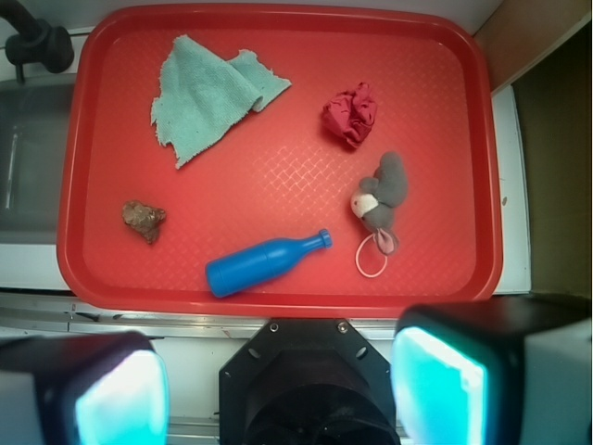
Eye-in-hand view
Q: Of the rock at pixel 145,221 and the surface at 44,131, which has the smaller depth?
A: the rock at pixel 145,221
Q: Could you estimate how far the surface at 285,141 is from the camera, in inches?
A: approximately 11.3 in
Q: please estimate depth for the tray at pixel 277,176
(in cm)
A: approximately 28.5 cm
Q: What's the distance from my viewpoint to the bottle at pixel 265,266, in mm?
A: approximately 250 mm
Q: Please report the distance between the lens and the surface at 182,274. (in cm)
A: approximately 27.6 cm
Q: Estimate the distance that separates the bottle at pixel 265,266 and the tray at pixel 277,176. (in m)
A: approximately 0.087 m
